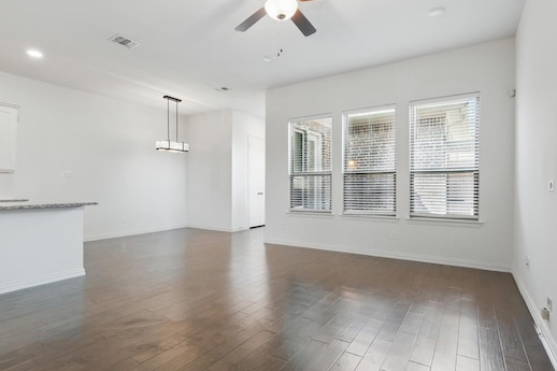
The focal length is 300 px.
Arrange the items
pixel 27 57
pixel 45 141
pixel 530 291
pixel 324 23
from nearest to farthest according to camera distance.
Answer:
pixel 530 291
pixel 324 23
pixel 27 57
pixel 45 141

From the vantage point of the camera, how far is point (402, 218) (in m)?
4.86

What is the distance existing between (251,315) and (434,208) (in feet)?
11.0

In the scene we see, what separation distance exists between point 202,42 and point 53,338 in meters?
3.72

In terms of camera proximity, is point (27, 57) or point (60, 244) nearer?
point (60, 244)

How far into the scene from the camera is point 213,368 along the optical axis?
1936 millimetres

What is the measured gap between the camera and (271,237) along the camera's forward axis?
6.18m

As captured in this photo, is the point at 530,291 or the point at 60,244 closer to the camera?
the point at 530,291

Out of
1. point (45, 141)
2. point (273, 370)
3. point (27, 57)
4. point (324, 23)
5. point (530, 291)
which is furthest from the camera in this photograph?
point (45, 141)

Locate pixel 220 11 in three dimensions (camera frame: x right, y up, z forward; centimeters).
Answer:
(-65, 197, 343)

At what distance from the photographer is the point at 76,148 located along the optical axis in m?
6.25

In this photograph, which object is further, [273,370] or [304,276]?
[304,276]

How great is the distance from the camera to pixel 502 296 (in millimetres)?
3249

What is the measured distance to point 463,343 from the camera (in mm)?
2307

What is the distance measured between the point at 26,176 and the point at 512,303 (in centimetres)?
747

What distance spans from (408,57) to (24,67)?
624 cm

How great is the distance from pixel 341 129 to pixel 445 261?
2663mm

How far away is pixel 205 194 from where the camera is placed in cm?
821

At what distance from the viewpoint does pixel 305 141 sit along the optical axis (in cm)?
595

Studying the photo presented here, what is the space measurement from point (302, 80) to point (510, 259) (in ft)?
14.0

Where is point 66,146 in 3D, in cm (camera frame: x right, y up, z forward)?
(-430, 78, 608)

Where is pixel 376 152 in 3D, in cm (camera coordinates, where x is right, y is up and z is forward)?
(165, 56, 514)

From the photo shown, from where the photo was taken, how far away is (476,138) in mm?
4334
